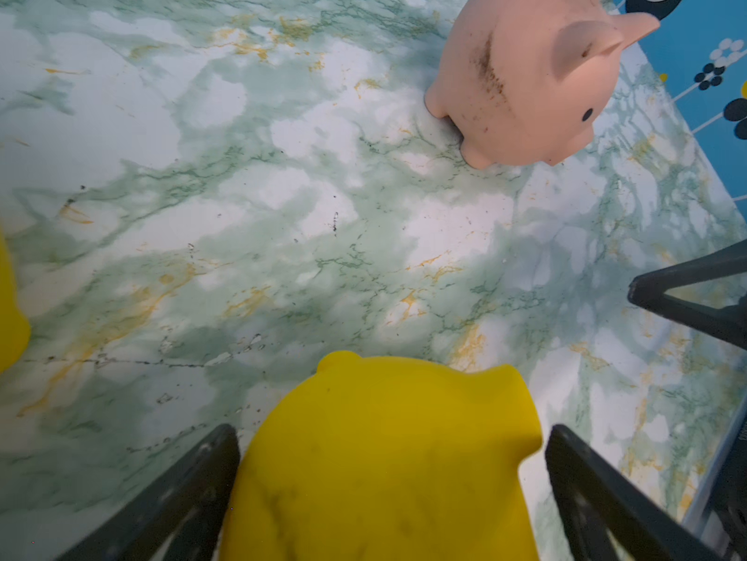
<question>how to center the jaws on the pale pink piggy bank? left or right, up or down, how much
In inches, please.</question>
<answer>right 3.2 and up 3.6</answer>
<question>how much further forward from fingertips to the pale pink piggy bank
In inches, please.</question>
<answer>5.7</answer>
